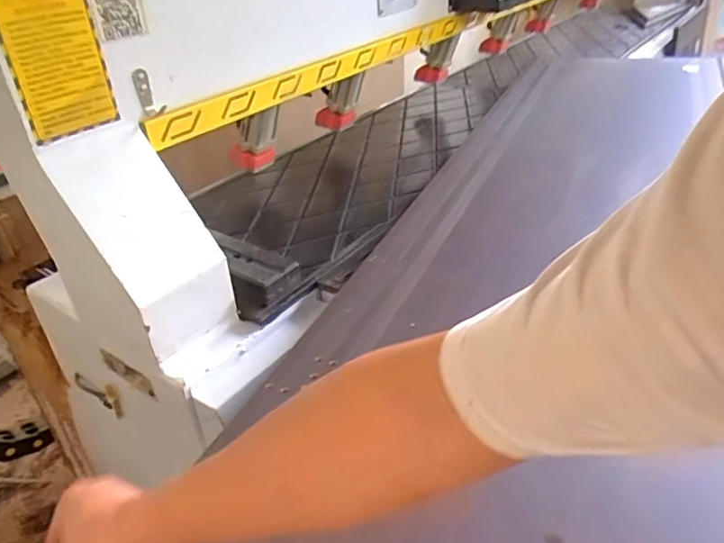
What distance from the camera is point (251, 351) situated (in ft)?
2.692

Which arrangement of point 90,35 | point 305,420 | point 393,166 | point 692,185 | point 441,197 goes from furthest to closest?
point 393,166 → point 441,197 → point 90,35 → point 305,420 → point 692,185

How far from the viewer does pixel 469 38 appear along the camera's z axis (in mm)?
1910

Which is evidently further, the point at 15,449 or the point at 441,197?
the point at 15,449

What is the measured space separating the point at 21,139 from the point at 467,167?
32.56 inches

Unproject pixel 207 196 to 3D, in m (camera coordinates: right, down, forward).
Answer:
(-0.338, -0.163, 1.215)

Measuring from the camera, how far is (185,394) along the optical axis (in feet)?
2.478

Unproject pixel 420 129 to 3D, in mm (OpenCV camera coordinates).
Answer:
(160, -390, 1541)

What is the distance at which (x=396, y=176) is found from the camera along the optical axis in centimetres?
127.8

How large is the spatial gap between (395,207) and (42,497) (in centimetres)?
133.6

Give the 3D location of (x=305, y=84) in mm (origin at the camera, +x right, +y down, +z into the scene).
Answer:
(-104, -343, 1025)

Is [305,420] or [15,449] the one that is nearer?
[305,420]

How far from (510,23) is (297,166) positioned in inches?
41.26

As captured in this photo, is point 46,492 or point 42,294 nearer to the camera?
point 42,294

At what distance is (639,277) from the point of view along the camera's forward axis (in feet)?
0.727

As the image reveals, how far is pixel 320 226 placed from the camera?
1.095 m

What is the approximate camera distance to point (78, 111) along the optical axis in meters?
0.705

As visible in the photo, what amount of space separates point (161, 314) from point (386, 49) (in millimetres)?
774

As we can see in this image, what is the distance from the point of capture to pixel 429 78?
1.642 meters

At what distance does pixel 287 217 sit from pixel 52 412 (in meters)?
0.716

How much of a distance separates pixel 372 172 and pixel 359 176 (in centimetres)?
3.5

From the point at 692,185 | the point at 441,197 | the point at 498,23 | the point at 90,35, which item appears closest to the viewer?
the point at 692,185

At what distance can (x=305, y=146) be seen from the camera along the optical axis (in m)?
1.405
